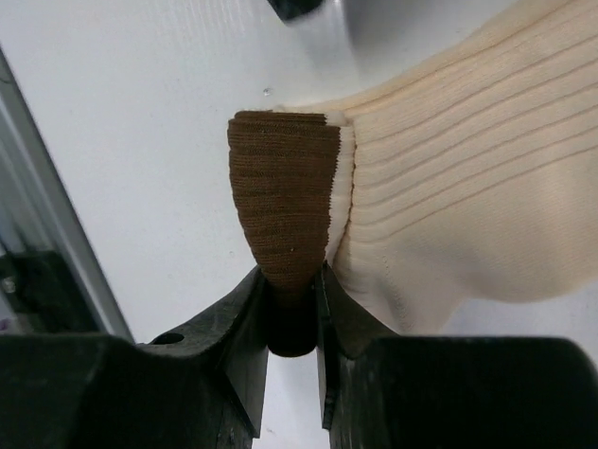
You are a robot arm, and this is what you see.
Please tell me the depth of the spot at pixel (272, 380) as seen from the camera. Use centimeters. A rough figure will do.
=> Roughly 20 cm from the viewpoint.
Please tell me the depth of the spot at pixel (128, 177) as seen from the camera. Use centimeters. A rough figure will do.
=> Roughly 19 cm from the viewpoint.
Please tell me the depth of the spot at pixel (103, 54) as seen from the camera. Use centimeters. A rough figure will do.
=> Roughly 16 cm from the viewpoint.
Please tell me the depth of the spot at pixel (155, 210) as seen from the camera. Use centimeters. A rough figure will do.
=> Roughly 19 cm from the viewpoint.
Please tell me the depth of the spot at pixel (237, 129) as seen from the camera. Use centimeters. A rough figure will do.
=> Roughly 11 cm from the viewpoint.
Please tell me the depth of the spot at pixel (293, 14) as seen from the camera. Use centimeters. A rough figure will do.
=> Roughly 9 cm from the viewpoint.
